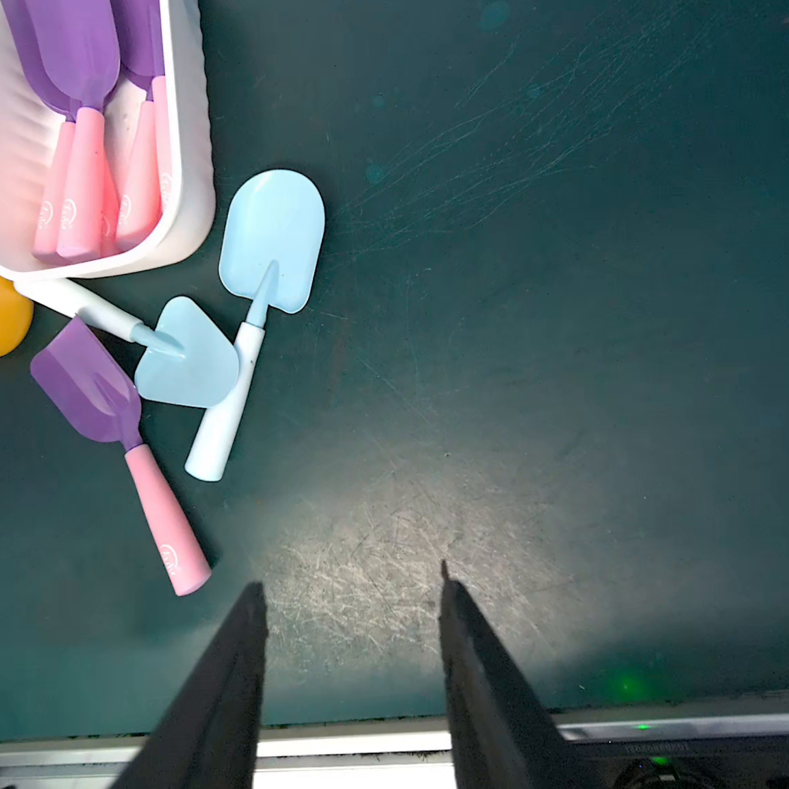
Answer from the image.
**Question:** is the pale blue plastic toy shovel near column 277, row 211 left of the jaws
True or false?
**Answer:** True.

**Question:** Identify whether the end effector should move up or down in the wrist image to point at the pale blue plastic toy shovel near column 277, row 211.
**Answer:** up

